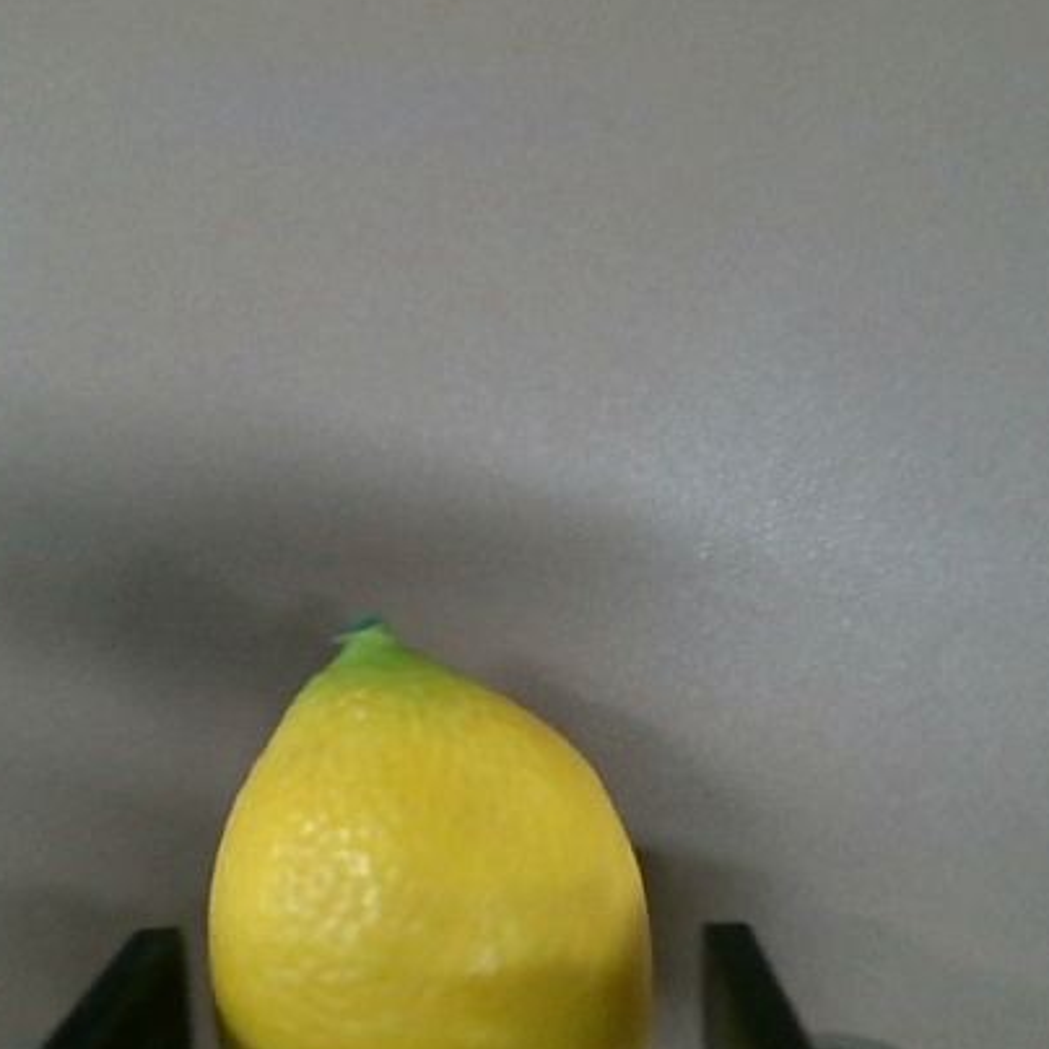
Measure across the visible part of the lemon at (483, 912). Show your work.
True span: about 5.8 cm
Edges: (211, 912), (645, 912)
Span in pixels = 645 - 211 = 434 px
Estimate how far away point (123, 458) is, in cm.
16.6
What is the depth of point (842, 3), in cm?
16.3
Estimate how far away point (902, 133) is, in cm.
16.4
